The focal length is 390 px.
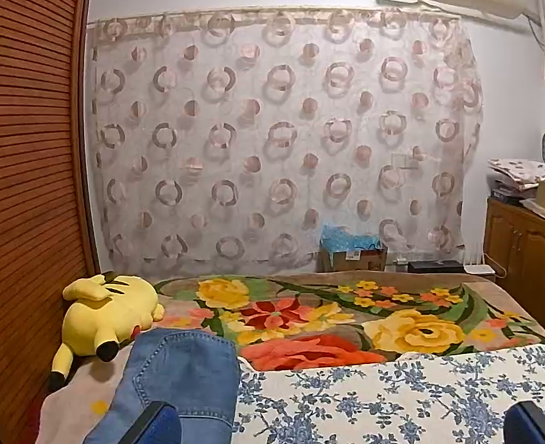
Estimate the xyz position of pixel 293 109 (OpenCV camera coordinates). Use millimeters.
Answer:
(94, -579, 1974)

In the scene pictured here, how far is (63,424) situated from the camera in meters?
0.671

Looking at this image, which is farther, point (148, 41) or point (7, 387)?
point (148, 41)

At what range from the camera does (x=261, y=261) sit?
84.19 inches

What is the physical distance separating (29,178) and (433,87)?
189.7cm

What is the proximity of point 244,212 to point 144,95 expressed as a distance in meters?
0.845

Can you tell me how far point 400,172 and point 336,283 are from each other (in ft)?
2.918

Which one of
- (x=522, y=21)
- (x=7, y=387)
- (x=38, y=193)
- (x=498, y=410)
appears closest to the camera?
(x=498, y=410)

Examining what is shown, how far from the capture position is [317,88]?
195.0cm

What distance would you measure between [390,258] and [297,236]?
0.519 m

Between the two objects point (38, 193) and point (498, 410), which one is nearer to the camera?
point (498, 410)

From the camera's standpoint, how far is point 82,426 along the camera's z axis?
2.172ft

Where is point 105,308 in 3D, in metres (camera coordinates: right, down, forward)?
(-0.446, 0.204, 0.952)

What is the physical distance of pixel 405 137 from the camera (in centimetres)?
198.7

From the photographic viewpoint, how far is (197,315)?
1216mm

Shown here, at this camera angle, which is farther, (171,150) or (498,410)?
(171,150)

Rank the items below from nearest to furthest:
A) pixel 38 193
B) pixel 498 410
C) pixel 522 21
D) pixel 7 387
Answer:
pixel 498 410
pixel 7 387
pixel 38 193
pixel 522 21

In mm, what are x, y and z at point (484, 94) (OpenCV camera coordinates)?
(1144, -778, 1920)

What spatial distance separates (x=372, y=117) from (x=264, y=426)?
184.0 cm

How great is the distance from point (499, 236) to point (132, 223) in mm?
2057

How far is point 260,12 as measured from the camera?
185.7 cm

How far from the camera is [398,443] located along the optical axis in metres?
0.349

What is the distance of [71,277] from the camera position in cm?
106.1
